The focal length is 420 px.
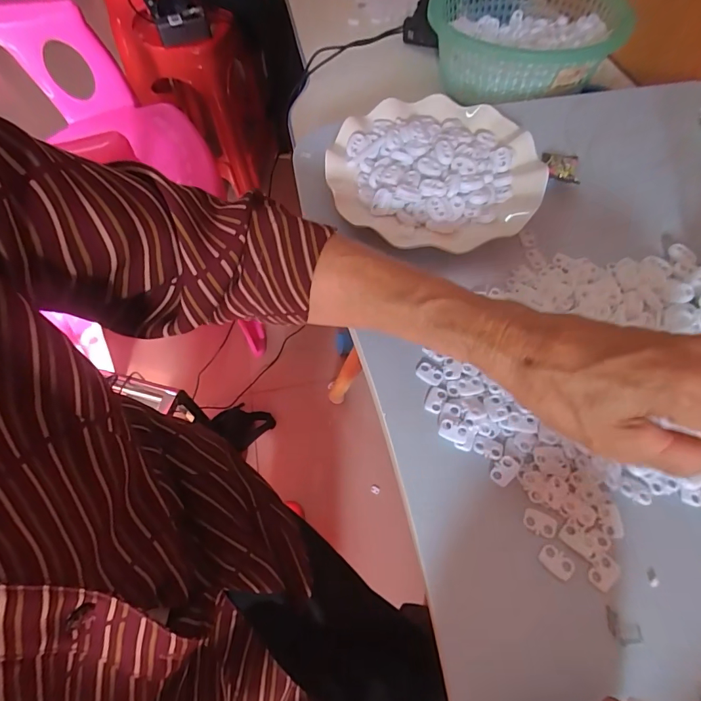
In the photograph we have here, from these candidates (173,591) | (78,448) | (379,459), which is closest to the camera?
(78,448)

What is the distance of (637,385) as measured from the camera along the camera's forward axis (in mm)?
180

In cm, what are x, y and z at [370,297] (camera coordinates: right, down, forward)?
(1.2, -3.1, 24.9)

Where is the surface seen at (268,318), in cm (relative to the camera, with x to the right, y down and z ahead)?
(-6.0, -2.4, 30.6)

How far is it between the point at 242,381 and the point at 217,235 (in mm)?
883

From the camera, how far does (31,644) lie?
0.196m

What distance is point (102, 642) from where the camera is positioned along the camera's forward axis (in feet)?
0.777

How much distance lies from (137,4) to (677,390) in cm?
175.2

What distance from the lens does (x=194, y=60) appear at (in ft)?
3.939

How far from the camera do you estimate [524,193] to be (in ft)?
1.140

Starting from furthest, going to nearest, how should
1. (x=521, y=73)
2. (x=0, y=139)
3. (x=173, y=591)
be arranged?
1. (x=521, y=73)
2. (x=173, y=591)
3. (x=0, y=139)

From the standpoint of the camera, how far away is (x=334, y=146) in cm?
37.2

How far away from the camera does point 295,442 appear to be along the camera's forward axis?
103.7 centimetres

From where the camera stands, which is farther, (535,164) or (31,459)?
(535,164)

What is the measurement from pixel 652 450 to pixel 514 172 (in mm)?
262

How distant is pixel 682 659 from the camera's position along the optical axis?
0.689ft

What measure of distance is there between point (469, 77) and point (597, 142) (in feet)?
0.613

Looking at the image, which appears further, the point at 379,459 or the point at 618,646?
the point at 379,459

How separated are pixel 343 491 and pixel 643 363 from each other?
2.831 ft

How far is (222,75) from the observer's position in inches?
47.87

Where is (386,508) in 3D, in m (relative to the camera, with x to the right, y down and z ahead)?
(0.079, 0.351, 0.928)

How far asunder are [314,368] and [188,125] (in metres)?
0.705
